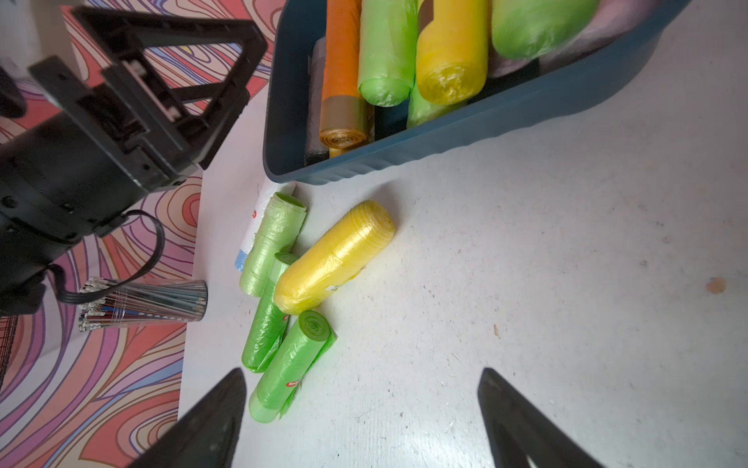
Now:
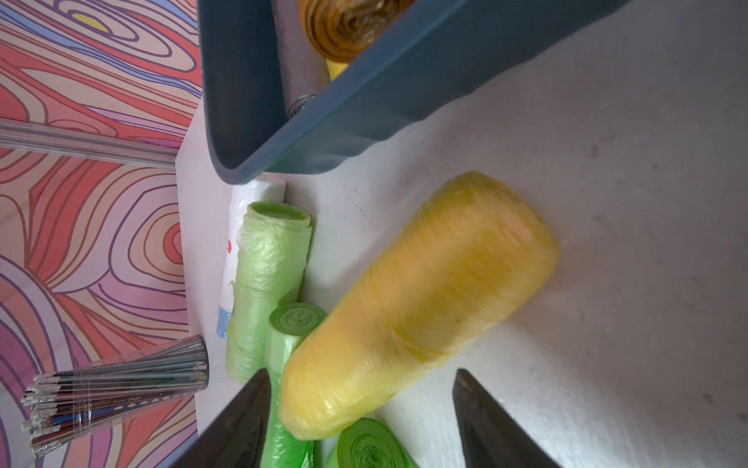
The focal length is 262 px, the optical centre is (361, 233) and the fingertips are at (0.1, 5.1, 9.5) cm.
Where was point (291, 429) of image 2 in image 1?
[278, 304]
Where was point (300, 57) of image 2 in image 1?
[317, 130]
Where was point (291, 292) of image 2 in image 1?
[288, 246]
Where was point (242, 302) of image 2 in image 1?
[259, 245]
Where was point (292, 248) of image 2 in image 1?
[294, 221]
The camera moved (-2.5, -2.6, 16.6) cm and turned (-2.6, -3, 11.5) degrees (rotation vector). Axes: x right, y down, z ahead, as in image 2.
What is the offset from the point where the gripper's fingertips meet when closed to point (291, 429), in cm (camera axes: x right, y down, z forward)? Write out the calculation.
In image 1: (278, 304)
Lens distortion: small
Without the rotation = (278, 304) rotated by (2.6, 3, -11.5) degrees = (308, 304)
Shift in y = 304 − 429 = -125 px
Pixels from centre = 304 − 233 = 71 px
Depth = (focal length × move down − pixels from centre × move ahead) / shift = (262 × (-2.6) − 71 × 16.6) / (-125) = (-681.2 − 1178.6) / (-125) = -1859.8 / (-125) = 14.9 cm
Right of the camera ≈ -3.9 cm
Down from the camera ≈ 10.4 cm
Offset = (right, down, depth) − fingertips = (-3.9, 10.4, 14.9) − (0.1, 5.1, 9.5) = (-4.0, 5.3, 5.4) cm
If I closed now, would that point be between the fingertips? no
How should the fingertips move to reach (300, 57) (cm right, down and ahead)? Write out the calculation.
In image 1: (317, 130)
Lens distortion: small
Without the rotation = (317, 130) rotated by (2.6, 3, -11.5) degrees = (309, 127)
Shift in y = 127 − 57 = 70 px
Pixels from centre = 127 − 233 = -106 px
Depth = (focal length × move down − pixels from centre × move ahead) / shift = (262 × (-2.6) − (-106) × 16.6) / 70 = (-681.2 − (-1759.6)) / 70 = 1078.4 / 70 = 15.4 cm
Right of the camera ≈ -3.6 cm
Down from the camera ≈ -9.6 cm
Offset = (right, down, depth) − fingertips = (-3.6, -9.6, 15.4) − (0.1, 5.1, 9.5) = (-3.7, -14.7, 5.9) cm
If I closed now, would that point be between the fingertips? no
